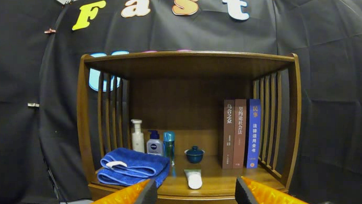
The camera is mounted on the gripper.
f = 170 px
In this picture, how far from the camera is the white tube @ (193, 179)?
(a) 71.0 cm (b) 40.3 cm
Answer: b
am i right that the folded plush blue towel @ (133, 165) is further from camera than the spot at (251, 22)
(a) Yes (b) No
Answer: b
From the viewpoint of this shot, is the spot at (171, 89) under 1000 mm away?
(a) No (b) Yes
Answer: b
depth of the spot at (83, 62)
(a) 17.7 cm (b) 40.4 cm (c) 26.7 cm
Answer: b
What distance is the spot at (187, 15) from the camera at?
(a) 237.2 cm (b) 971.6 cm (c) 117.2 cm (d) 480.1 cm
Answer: c
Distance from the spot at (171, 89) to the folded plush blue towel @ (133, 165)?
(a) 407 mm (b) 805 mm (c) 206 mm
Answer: a
